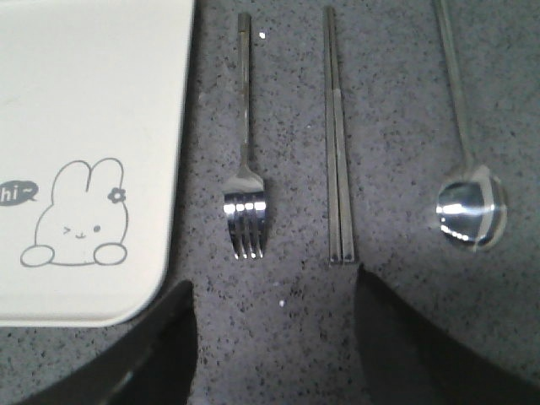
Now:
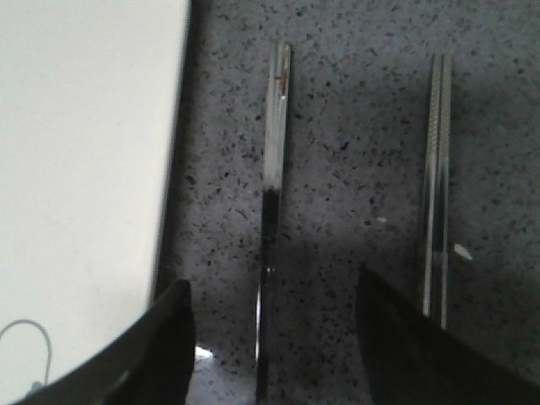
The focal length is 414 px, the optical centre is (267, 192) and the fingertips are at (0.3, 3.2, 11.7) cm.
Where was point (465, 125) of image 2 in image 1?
[344, 36]
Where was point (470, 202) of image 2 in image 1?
[351, 69]
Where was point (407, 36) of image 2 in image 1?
[310, 3]
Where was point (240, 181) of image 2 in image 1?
[226, 78]
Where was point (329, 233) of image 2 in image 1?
[277, 94]
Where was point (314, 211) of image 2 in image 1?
[268, 86]
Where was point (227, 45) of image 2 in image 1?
[215, 20]
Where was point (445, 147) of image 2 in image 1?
[334, 45]
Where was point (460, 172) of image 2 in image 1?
[344, 56]
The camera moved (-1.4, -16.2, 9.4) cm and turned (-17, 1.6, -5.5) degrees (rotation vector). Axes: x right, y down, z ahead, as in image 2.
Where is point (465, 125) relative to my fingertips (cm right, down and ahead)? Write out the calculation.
Match in image 1: (344, 36)
Lens distortion: small
Corrected for the turn = (344, 36) rotated by (17, -1.6, 5.5) degrees = (368, -116)
Shift in y = -116 - 125 = -241 px
Pixels from centre = -116 - 192 = -308 px
Depth = (focal length · move down - pixels from centre · move ahead) / shift = (414 · (-16.2) - (-308) · 9.4) / (-241) = (-6706.8 - (-2895.2)) / (-241) = -3811.6 / (-241) = 15.8 cm
Right of the camera = (x - centre x) · depth / focal length = (465 - 267) · 15.8 / 414 = 7.6 cm
Down from the camera = (y - centre y) · depth / focal length = (125 - 192) · 15.8 / 414 = -2.6 cm
From the fingertips = (right, down, depth) - fingertips = (7.6, -2.6, 15.8) - (0.3, 3.2, 11.7) = (7.3, -5.8, 4.1) cm
If I closed now, would that point be between the fingertips? no
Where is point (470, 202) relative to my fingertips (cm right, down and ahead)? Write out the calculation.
Match in image 1: (351, 69)
Lens distortion: small
Corrected for the turn = (351, 69) rotated by (17, -1.6, 5.5) degrees = (370, -71)
Shift in y = -71 - 202 = -273 px
Pixels from centre = -71 - 192 = -263 px
Depth = (focal length · move down - pixels from centre · move ahead) / shift = (414 · (-16.2) - (-263) · 9.4) / (-273) = (-6706.8 - (-2472.2)) / (-273) = -4234.6 / (-273) = 15.5 cm
Right of the camera = (x - centre x) · depth / focal length = (470 - 267) · 15.5 / 414 = 7.6 cm
Down from the camera = (y - centre y) · depth / focal length = (202 - 192) · 15.5 / 414 = 0.4 cm
From the fingertips = (right, down, depth) - fingertips = (7.6, 0.4, 15.5) - (0.3, 3.2, 11.7) = (7.3, -2.8, 3.8) cm
If I closed now, would that point be between the fingertips? no
